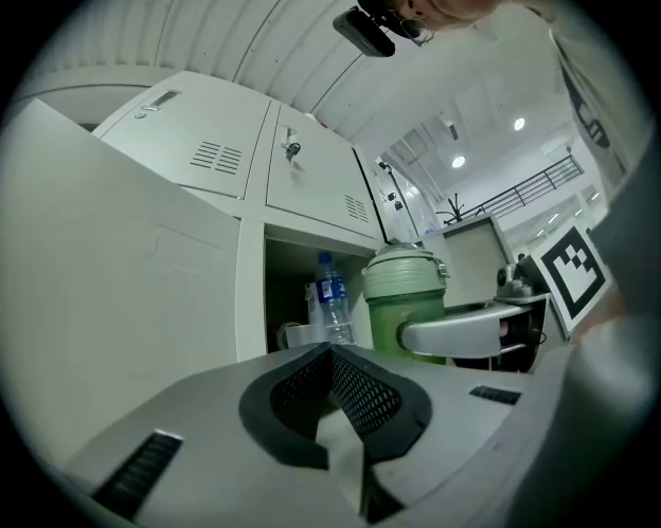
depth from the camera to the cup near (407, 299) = 12.7 cm
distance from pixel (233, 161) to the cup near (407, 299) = 29.2 cm
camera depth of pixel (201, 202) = 13.2 cm
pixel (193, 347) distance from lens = 9.6 cm
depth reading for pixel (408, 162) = 390.8 cm
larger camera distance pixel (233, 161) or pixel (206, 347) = pixel (233, 161)
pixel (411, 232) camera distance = 55.6 cm
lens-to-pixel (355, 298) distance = 41.0 cm
